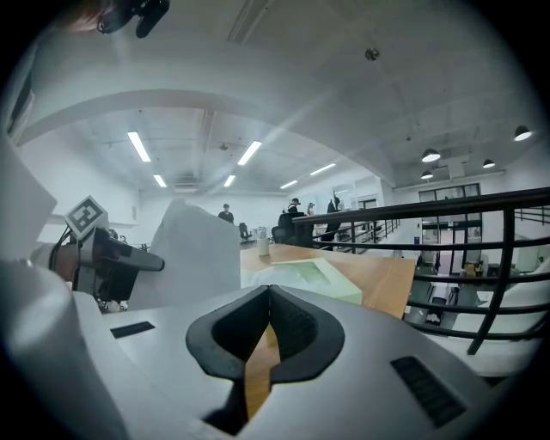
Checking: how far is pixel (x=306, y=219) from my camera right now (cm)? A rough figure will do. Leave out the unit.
118
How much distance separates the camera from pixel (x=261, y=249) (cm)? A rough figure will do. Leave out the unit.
96
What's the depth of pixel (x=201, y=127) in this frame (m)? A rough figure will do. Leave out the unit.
2.49
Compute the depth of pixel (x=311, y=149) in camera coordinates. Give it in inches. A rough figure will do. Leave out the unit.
161
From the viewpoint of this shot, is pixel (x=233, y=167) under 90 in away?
Nope
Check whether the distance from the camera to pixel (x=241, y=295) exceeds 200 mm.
Nope
